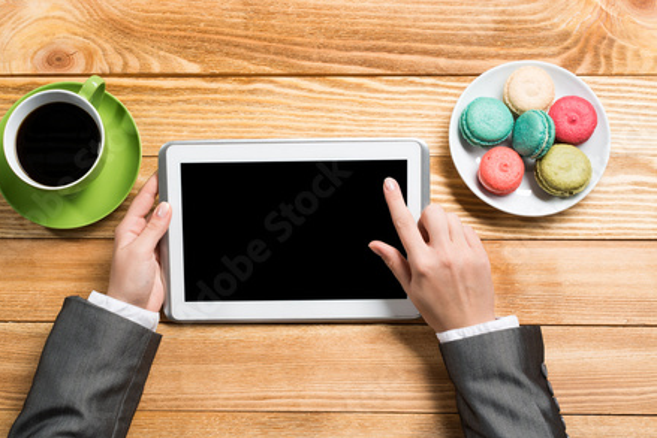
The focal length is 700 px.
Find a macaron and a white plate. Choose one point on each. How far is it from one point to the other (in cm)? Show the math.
Macaron: at (563, 171), depth ≈ 66.3 cm
White plate: at (529, 187), depth ≈ 69.5 cm
Offset across the image ≈ 2.5 cm
Depth offset = 69.5 - 66.3 = 3.2 cm
Total distance = sqrt(offset across the image^2 + depth offset^2) = sqrt(2.5^2 + 3.2^2) = 4.1 cm
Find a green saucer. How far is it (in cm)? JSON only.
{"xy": [95, 190], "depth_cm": 69.6}
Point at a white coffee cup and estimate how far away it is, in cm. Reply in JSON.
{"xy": [72, 99], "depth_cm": 64.8}
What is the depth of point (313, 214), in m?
0.682
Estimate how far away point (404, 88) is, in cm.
71.6
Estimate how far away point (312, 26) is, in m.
0.720
